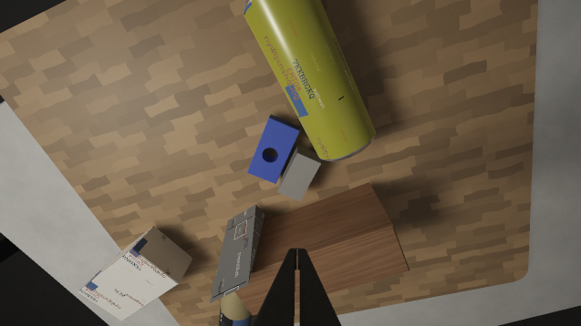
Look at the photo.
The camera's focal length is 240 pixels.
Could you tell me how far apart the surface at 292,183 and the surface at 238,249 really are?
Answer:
82 mm
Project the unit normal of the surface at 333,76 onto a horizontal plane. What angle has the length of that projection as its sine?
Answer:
26 deg
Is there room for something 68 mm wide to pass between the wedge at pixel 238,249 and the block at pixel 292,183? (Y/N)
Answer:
N
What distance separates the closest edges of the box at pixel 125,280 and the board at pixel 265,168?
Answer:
144 mm
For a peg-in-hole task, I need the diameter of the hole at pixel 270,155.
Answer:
16 mm
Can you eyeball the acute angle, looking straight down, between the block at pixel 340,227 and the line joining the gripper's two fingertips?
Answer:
25 deg
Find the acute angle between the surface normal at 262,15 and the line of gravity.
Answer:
31 deg
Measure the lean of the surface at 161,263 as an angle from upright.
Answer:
1 deg
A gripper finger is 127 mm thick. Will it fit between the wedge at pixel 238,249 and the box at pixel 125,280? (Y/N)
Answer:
N
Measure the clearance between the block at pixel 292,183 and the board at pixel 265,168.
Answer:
4 mm
